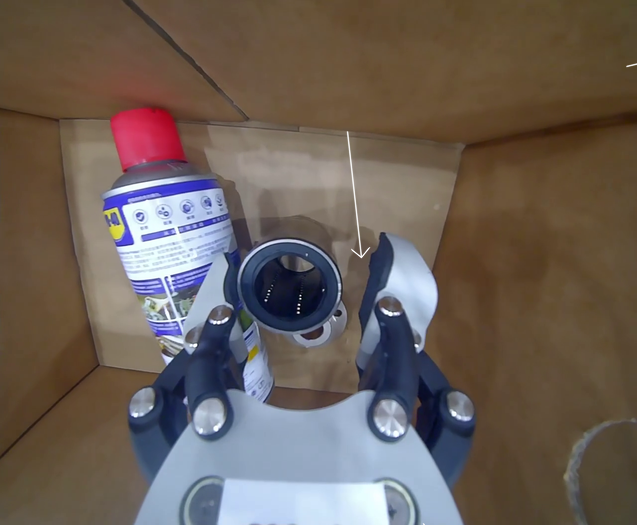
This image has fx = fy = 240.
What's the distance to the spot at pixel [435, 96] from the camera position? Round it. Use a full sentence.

The depth of the spot at pixel [435, 96] is 8 centimeters.

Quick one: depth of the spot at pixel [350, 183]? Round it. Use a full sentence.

The spot at pixel [350, 183] lies at roughly 16 centimeters from the camera.

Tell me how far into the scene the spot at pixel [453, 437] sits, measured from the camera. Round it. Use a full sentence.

The camera's distance to the spot at pixel [453, 437] comes out to 6 centimeters.

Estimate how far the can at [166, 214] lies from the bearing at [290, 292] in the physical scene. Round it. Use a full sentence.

As the crow flies, the bearing at [290, 292] to the can at [166, 214] is 8 centimeters.

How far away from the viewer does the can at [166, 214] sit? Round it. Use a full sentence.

Looking through the camera, the can at [166, 214] is about 11 centimeters away.

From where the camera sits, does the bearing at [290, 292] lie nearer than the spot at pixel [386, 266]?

No.

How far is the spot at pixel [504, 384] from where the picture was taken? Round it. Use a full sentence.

As far as I can tell, the spot at pixel [504, 384] is 11 centimeters from the camera.

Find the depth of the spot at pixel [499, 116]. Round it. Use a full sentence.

As far as I can tell, the spot at pixel [499, 116] is 9 centimeters from the camera.

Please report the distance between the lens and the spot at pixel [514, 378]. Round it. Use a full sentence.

Seen from the camera, the spot at pixel [514, 378] lies at a depth of 10 centimeters.

